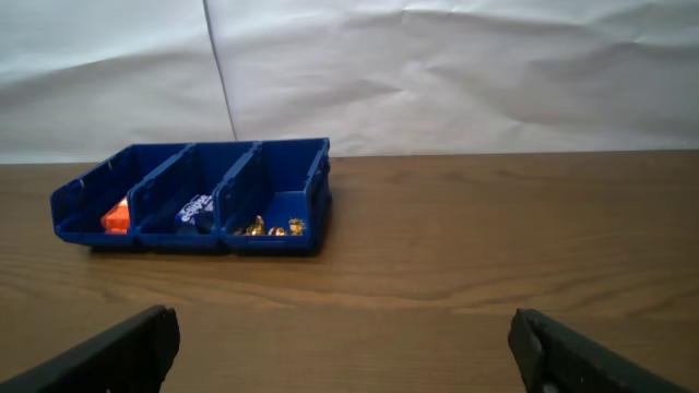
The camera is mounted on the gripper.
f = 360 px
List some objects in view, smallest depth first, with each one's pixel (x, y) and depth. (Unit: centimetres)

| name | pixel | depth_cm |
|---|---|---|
| blue plastic bin | [154, 203] | 40.8 |
| orange wrapped snack | [116, 221] | 41.1 |
| blue plastic bin | [78, 206] | 41.9 |
| gold wrapped candy | [257, 228] | 41.9 |
| gold wrapped candy | [296, 225] | 42.3 |
| blue snack package | [197, 216] | 42.8 |
| blue plastic bin | [279, 181] | 50.6 |

